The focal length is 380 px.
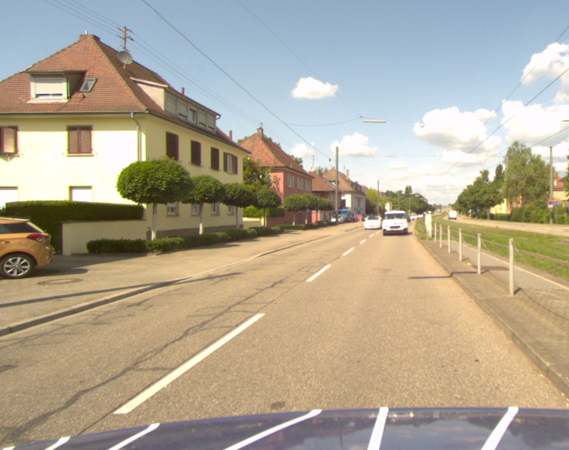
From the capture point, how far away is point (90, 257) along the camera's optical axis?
17312 millimetres

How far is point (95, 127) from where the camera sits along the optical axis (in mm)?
22351

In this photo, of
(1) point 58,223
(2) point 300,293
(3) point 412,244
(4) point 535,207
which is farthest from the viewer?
(4) point 535,207

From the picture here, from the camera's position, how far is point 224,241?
862 inches

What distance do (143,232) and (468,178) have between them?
66.1m

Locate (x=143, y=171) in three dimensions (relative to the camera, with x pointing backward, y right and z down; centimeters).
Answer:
(-1739, -527, -215)

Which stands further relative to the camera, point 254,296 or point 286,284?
point 286,284

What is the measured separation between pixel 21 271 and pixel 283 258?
25.0ft

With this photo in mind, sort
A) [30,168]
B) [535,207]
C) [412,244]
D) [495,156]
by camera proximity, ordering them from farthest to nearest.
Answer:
[535,207] → [495,156] → [30,168] → [412,244]

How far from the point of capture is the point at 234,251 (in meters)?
18.5

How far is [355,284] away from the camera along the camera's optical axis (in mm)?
9172

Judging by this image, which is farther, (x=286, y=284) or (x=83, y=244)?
(x=83, y=244)

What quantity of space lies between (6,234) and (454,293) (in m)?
10.6

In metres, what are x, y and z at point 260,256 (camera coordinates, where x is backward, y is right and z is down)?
(-16.29, -0.73, 1.28)

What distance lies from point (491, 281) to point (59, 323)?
8.16m

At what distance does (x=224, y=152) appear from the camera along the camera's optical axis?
29.8m

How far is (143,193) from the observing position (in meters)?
17.2

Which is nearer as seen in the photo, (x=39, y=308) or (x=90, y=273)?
(x=39, y=308)

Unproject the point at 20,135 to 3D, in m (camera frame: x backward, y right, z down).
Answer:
(-23.59, -12.70, -4.59)

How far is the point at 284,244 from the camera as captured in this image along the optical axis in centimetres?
2193

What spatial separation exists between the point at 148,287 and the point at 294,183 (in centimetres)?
3676

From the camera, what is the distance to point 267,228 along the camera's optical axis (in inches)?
1266

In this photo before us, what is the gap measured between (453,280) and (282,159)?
38766 mm
